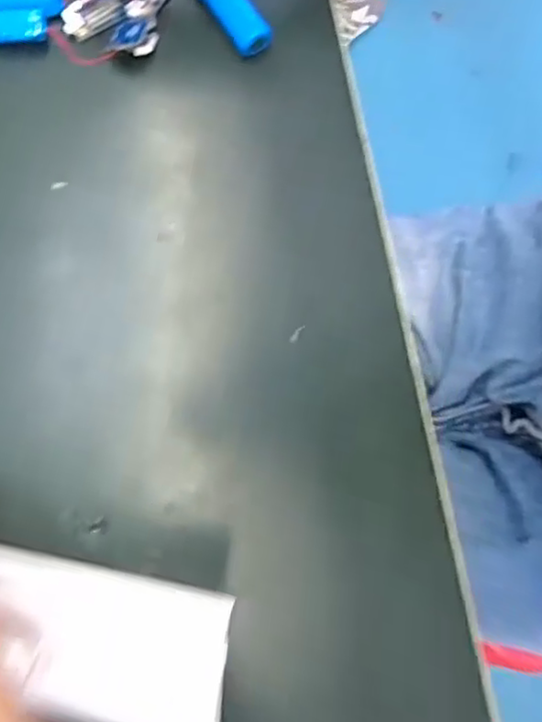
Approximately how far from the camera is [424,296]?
443mm

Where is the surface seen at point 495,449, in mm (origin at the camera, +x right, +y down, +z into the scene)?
(132, 42, 463)

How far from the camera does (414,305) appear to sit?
0.446 m

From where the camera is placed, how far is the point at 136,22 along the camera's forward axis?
304mm

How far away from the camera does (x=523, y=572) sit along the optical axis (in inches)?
17.84

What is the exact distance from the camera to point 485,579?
46.2 centimetres

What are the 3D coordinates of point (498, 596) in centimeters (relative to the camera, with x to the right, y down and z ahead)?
(12.4, 12.3, 46.8)

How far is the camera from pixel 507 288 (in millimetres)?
458

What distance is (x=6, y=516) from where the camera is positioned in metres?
0.476

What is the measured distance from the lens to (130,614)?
0.215 meters

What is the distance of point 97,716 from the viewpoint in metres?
0.212

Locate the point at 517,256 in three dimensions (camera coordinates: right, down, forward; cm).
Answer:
(16.1, -8.0, 46.3)

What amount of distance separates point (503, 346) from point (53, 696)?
0.330 meters
